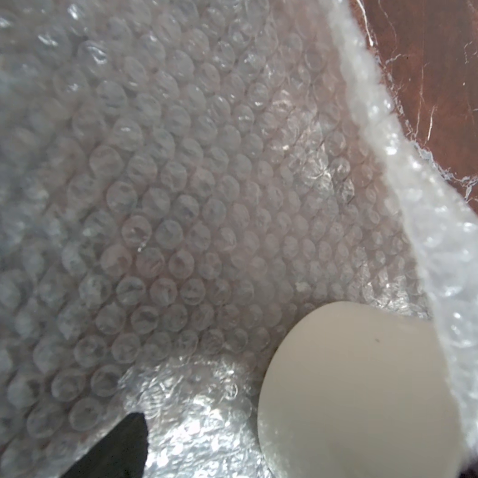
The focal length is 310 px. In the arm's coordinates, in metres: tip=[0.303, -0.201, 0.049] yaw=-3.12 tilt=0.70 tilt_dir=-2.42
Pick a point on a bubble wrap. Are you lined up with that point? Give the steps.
Bubble wrap: pixel (137, 171)
Where the gripper would land, going straight down: (230, 380)
Gap right in the picture ≈ -0.033 m
Gap up in the picture ≈ 0.077 m
Picture right, in the arm's axes = (cos(yaw), sin(yaw)) = (cos(-3.12), sin(-3.12)) = (-1.000, -0.022)
Picture up, in the arm's axes = (-sin(yaw), cos(yaw)) = (0.022, -1.000)
Move = gap right × picture right + gap up × picture up = -0.033 × (-1.000, -0.022) + 0.077 × (0.022, -1.000) = (0.035, -0.076) m
Goal = tip + move = (0.303, -0.201) + (0.035, -0.076) = (0.338, -0.277) m
Distance to move = √(0.035² + (-0.076)²) = 0.084 m
Lined up (within 0.02 m)? 0.084 ≥ 0.02, so no
